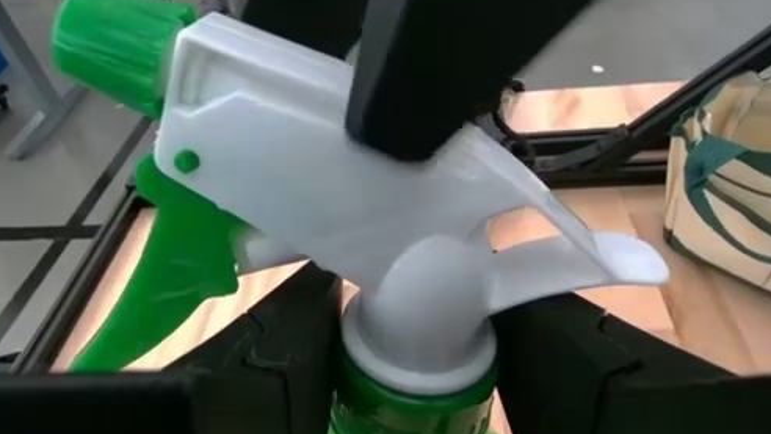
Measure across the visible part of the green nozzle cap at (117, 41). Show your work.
Physical span: about 1.4 cm
Opposite edges: (57, 19), (168, 60)
Apparent span = sqrt((168 - 57)^2 + (60 - 19)^2) = 118 px
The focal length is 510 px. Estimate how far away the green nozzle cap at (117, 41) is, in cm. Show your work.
Distance from the camera = focal length * physical span / apparent span = 510 * 1.4 / 118 = 6.1 cm
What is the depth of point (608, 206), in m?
0.498
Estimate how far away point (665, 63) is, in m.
2.216
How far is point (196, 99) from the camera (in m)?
0.065
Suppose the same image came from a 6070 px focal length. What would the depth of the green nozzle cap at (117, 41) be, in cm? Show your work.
Distance from the camera = focal length * physical span / apparent span = 6070 * 1.4 / 118 = 72.0 cm
